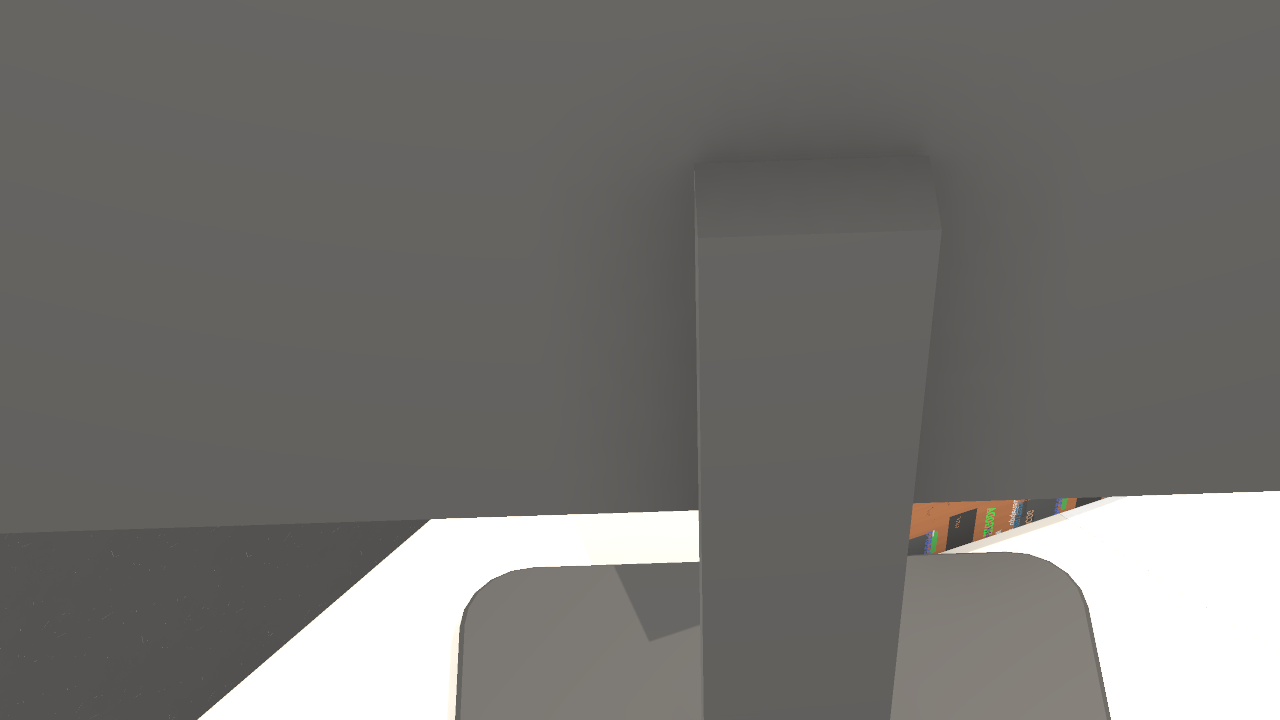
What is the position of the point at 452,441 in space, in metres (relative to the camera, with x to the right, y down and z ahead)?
(-0.050, 0.022, 0.564)

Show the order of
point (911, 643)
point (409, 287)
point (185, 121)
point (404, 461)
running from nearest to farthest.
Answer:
point (185, 121)
point (409, 287)
point (404, 461)
point (911, 643)

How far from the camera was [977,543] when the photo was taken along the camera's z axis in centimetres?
76.4

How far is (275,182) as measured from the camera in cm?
49.5

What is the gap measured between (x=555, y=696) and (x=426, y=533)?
0.094 meters

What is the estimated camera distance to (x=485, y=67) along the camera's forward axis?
470 mm

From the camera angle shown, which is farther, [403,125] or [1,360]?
[1,360]

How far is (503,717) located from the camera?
70.7cm

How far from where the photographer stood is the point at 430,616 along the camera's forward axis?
2.457ft

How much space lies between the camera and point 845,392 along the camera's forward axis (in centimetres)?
51.3

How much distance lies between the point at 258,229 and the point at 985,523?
34.4cm

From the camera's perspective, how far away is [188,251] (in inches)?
20.10

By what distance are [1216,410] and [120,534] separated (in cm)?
61.4

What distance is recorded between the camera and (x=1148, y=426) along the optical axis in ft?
1.855

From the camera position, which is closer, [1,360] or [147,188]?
[147,188]

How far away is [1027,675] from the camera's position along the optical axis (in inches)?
28.06

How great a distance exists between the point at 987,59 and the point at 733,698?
22.2 cm

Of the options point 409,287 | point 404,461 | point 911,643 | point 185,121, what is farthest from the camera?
point 911,643

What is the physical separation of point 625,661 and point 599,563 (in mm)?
52

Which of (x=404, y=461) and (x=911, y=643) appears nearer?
(x=404, y=461)

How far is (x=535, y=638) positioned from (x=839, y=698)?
15.1 cm

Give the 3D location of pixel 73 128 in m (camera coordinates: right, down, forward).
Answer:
(-0.130, -0.053, 0.481)

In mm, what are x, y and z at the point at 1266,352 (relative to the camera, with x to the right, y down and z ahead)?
(162, -2, 545)
